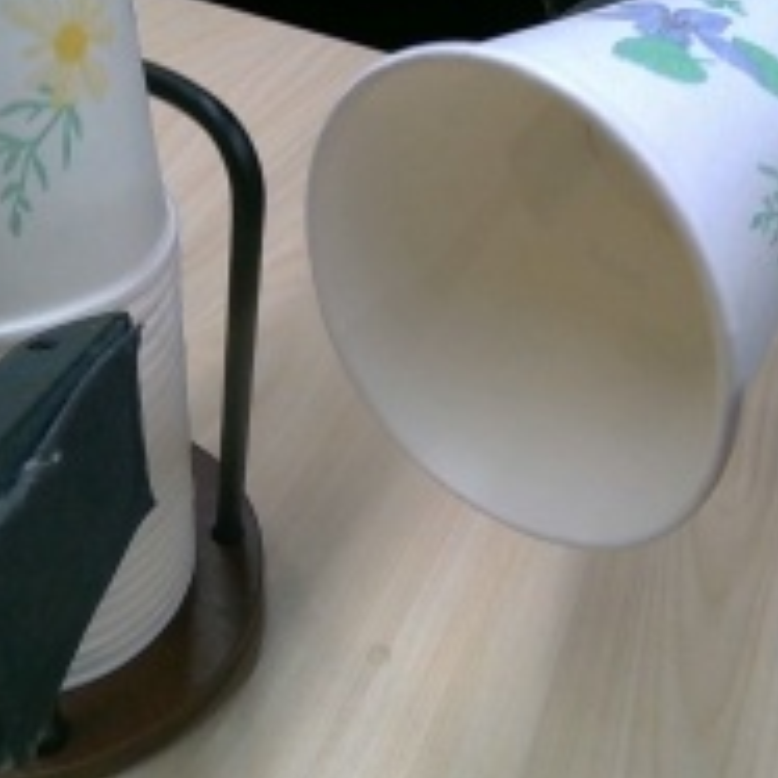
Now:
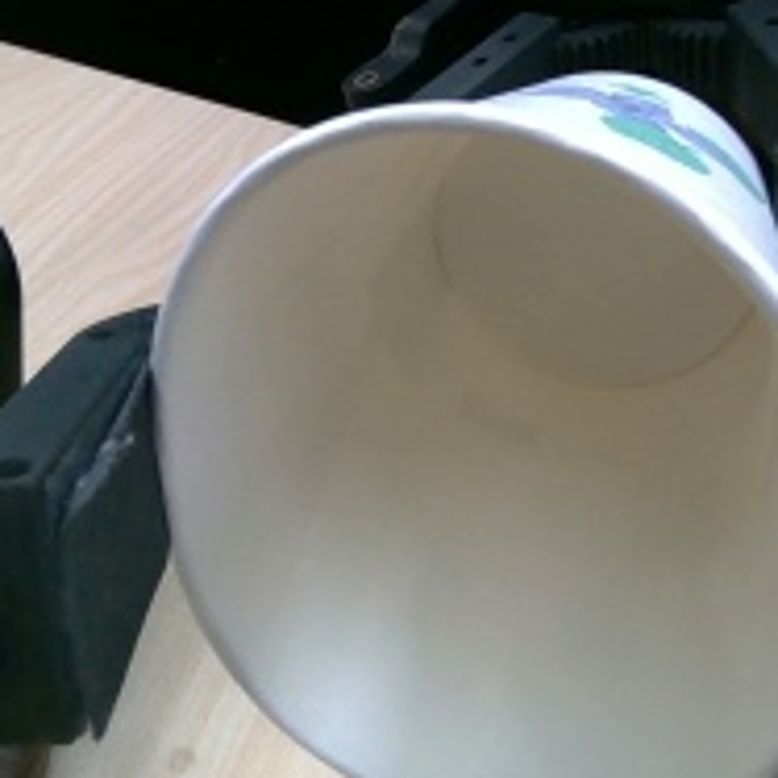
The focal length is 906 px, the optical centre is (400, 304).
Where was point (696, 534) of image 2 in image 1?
out of view
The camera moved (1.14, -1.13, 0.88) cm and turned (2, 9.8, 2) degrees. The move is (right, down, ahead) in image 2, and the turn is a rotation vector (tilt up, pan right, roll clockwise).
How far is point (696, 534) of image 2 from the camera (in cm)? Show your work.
Same point in image 1: out of view, so can't triangulate
Depth by eye ≈ 9.4 cm
